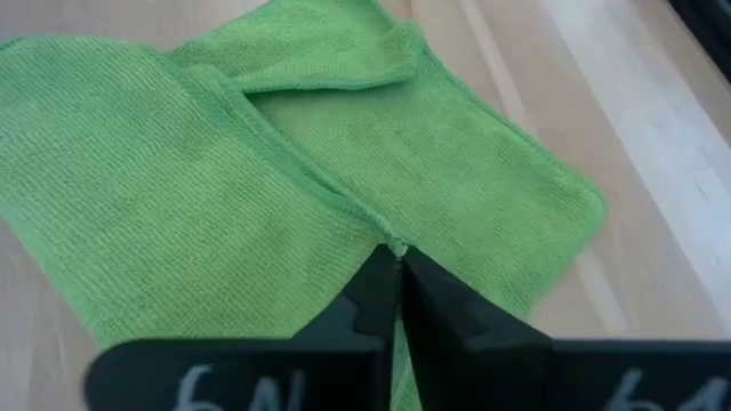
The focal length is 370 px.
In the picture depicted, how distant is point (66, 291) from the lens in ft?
0.423

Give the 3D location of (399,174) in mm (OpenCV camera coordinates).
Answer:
(16, -15, 172)

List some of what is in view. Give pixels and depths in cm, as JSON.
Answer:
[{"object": "green towel", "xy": [287, 161], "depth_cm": 15.1}]

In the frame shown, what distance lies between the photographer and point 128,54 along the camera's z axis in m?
0.156

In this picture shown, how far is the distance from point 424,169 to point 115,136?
5.16 inches

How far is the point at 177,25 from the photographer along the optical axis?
0.198 meters

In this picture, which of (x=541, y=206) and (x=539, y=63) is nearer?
(x=541, y=206)

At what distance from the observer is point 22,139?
143 millimetres

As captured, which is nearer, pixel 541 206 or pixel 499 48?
pixel 541 206

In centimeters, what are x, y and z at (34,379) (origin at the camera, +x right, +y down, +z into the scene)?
(-11.5, 6.1, 12.9)

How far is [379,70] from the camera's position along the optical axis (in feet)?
0.618

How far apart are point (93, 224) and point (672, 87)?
304mm

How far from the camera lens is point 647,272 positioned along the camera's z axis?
170mm

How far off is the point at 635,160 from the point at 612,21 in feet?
0.343

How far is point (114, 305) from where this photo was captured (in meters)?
0.127

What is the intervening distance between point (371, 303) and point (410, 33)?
0.566 ft

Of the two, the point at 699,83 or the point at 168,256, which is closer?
the point at 168,256

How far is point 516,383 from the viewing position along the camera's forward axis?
45 mm
